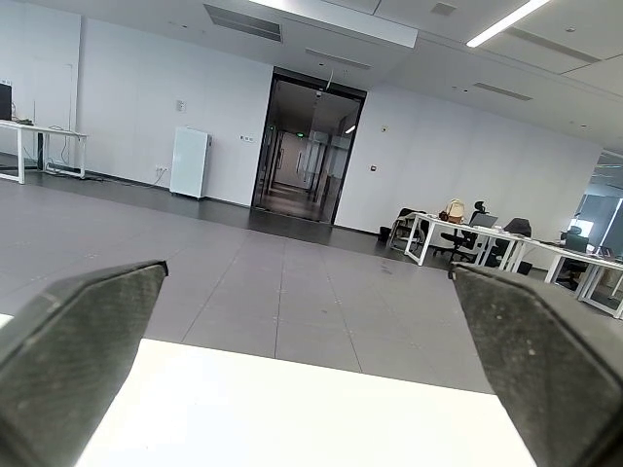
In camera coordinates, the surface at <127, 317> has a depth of 75 mm.
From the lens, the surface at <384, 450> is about 302 mm away.
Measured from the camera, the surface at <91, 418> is 61 mm away.
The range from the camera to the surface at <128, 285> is 76 mm.
